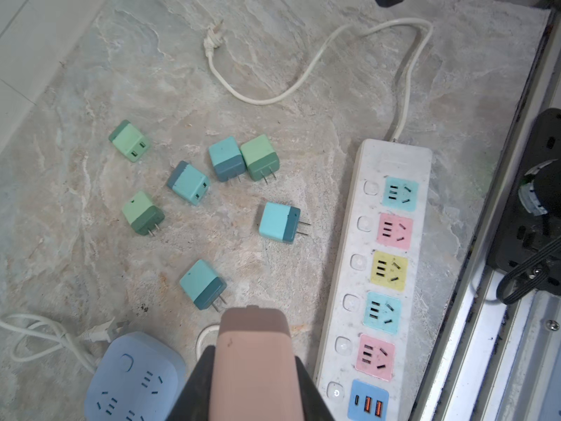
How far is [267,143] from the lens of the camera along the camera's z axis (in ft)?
1.052

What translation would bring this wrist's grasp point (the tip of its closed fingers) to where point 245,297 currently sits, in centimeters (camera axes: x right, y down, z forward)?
(-3.2, 4.9, 20.3)

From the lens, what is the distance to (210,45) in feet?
1.263

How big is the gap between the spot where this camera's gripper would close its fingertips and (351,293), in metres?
0.198

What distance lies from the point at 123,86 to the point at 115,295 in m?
0.330

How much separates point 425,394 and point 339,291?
135 mm

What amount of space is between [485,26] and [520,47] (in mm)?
52

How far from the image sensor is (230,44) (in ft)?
1.320

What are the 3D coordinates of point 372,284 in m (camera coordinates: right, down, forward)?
(0.097, 0.076, 0.267)

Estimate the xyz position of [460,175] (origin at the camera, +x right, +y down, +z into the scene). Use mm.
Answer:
(220, -39, 333)

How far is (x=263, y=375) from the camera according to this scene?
65 millimetres

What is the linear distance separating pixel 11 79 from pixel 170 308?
482mm

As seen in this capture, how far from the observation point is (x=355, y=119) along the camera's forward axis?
35.8 cm

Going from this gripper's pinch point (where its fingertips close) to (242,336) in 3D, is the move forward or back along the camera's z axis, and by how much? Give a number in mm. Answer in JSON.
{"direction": "back", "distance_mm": 19}

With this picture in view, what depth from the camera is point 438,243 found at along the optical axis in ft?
1.017

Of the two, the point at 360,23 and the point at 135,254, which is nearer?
the point at 135,254

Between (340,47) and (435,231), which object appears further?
(340,47)

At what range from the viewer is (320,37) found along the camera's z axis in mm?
399

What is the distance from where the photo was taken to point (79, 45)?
41.9 centimetres

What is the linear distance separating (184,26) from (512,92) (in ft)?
1.636

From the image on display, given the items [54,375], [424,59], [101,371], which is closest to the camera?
[101,371]

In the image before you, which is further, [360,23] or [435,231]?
[360,23]

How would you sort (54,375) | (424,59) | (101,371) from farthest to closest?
1. (424,59)
2. (54,375)
3. (101,371)

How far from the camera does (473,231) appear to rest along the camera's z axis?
314 millimetres

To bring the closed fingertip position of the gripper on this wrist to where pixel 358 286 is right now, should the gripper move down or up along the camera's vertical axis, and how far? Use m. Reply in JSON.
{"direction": "down", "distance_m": 0.022}

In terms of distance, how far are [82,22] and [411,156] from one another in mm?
638

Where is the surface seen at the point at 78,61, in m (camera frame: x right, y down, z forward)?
(-0.381, -0.264, 0.408)
